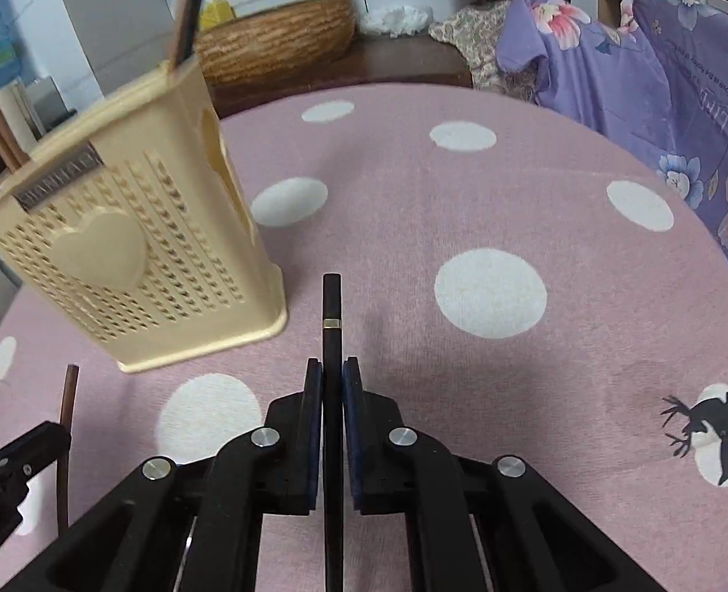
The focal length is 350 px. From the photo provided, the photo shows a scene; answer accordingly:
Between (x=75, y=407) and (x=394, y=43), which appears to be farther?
(x=394, y=43)

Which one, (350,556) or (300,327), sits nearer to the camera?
(350,556)

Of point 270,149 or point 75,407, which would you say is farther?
point 270,149

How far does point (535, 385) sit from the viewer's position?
0.164 meters

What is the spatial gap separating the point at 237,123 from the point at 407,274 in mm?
393

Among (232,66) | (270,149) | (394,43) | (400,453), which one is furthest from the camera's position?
(394,43)

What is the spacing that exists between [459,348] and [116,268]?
182 mm

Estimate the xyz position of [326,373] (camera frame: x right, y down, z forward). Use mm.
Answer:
(-13, 27, 119)

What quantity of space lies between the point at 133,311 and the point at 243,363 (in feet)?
0.239

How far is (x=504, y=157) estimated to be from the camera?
29.2 cm

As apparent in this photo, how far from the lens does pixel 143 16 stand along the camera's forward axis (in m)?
0.597

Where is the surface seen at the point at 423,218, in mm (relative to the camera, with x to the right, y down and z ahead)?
(45, -57, 255)

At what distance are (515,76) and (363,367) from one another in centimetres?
52.8

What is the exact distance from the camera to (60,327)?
24.5 cm

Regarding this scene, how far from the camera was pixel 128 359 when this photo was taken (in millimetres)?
197

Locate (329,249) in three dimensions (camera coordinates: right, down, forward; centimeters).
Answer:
(-2.4, -3.3, 24.8)

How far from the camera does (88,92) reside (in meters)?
0.544

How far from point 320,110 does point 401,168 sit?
203 mm

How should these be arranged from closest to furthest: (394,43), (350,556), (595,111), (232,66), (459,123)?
(350,556) → (459,123) → (595,111) → (232,66) → (394,43)

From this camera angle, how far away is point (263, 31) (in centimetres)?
46.1

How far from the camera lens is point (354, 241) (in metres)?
0.250

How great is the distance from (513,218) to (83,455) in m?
0.350

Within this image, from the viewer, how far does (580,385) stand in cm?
15.8
